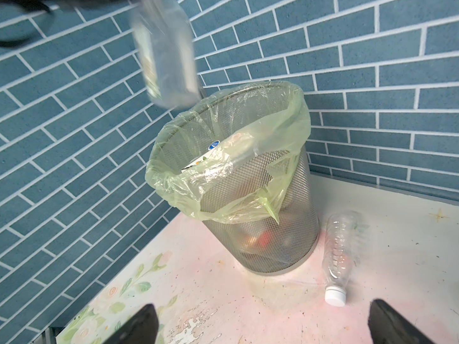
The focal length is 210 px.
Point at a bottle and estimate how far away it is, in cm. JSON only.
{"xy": [341, 237], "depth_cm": 45.7}
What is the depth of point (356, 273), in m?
0.399
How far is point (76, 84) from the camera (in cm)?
52.5
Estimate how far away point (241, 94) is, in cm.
44.0
